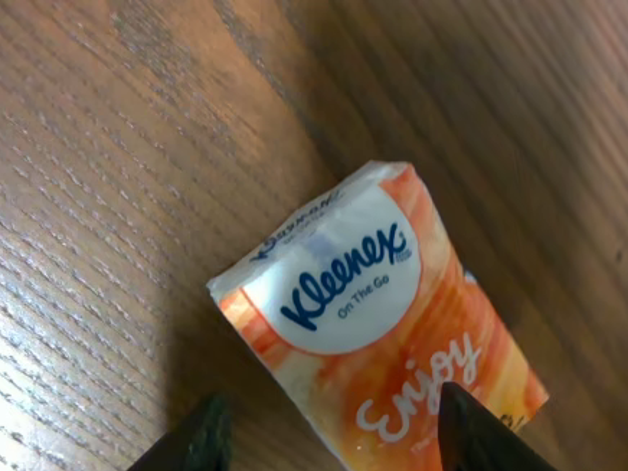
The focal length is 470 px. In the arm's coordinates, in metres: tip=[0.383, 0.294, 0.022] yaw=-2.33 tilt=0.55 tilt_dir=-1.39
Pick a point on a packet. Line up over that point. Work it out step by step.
Packet: at (359, 310)
Spot straight below the gripper: (318, 424)
Gap right in the picture ≈ 0.006 m
Gap up in the picture ≈ 0.024 m
Picture right, in the arm's axes = (cos(yaw), sin(yaw)) = (cos(-2.33), sin(-2.33)) = (-0.688, -0.725)
Picture up, in the arm's axes = (-sin(yaw), cos(yaw)) = (0.725, -0.688)
Move = gap right · picture right + gap up · picture up = 0.006 · (-0.688, -0.725) + 0.024 · (0.725, -0.688) = (0.013, -0.021) m
New position = tip + move = (0.383, 0.294) + (0.013, -0.021) = (0.396, 0.273) m
Distance to move = √(0.013² + (-0.021)²) = 0.025 m
Lined up before the move (within 0.02 m)? 0.025 ≥ 0.02, so no
